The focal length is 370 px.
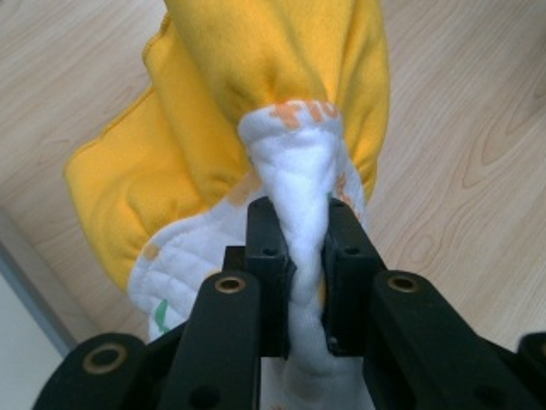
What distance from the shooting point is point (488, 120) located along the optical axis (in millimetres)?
323

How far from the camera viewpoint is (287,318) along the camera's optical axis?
0.08 metres

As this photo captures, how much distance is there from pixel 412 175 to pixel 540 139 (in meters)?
0.12

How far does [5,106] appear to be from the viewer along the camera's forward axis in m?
0.32

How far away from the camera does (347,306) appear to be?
0.08 metres

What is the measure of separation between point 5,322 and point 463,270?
33.6 centimetres

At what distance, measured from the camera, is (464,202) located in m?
0.30

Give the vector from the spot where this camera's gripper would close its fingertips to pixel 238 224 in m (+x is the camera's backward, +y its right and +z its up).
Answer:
(0.000, -0.016, 0.002)

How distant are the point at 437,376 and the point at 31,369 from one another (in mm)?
289

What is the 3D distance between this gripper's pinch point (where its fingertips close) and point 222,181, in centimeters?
2.8

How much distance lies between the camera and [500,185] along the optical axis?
30.2 cm

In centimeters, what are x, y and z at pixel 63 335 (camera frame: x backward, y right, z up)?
(-18.0, -10.5, -6.5)

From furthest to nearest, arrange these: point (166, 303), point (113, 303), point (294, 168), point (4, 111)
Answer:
point (4, 111)
point (113, 303)
point (166, 303)
point (294, 168)

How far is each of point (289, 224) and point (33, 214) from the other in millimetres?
283

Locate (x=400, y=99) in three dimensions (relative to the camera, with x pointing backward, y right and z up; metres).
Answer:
(-0.329, 0.111, 0.092)

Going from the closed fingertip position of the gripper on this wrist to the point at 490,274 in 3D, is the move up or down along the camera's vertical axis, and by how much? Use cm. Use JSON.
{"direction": "down", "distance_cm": 4.3}

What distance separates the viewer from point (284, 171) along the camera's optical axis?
80 mm

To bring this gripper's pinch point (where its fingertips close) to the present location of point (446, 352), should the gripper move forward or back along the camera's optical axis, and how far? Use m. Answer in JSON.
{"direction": "back", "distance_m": 0.060}

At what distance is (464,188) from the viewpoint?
0.984 feet

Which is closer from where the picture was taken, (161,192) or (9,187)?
(161,192)

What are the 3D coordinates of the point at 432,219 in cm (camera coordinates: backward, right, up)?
(-29.1, 12.3, -1.1)

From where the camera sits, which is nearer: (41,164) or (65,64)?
(41,164)

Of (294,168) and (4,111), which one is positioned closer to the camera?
(294,168)

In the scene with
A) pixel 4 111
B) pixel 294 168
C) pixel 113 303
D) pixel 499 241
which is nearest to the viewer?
pixel 294 168

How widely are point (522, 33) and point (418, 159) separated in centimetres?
17.8

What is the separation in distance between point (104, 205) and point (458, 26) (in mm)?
364

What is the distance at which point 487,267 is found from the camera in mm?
278
